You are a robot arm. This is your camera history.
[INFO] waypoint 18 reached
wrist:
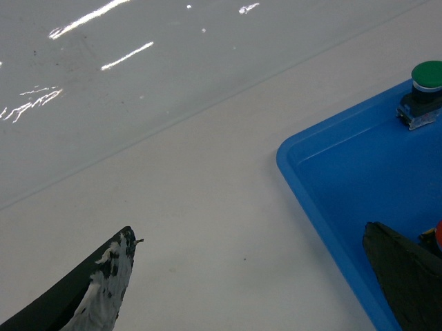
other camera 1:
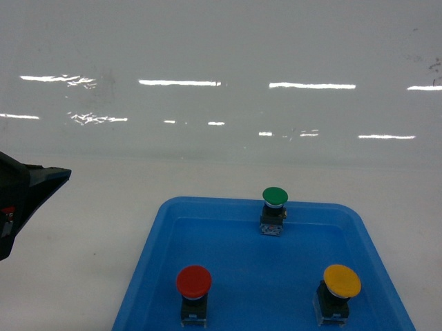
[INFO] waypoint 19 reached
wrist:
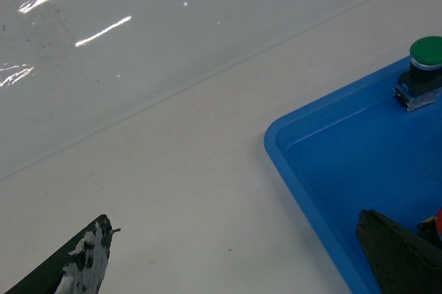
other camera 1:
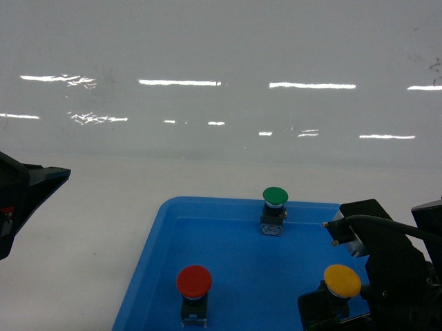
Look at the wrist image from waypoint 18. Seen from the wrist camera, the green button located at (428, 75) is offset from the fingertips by 0.201m to the right.
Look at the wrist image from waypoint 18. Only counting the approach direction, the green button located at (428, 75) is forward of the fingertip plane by 0.223m.
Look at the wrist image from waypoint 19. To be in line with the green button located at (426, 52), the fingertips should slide 0.201m to the right.
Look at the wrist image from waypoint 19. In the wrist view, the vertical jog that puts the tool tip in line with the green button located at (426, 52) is 0.011m up.
